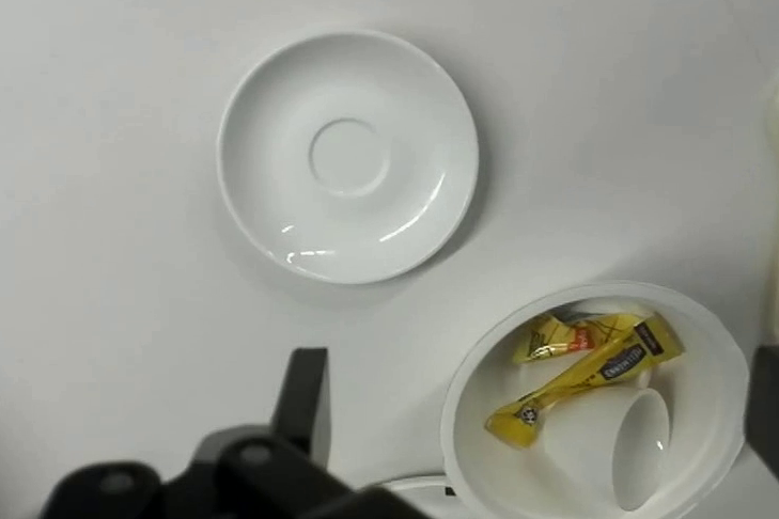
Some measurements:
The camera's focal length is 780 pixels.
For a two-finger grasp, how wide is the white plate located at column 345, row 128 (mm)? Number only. 121
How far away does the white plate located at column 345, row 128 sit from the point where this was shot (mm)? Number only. 369
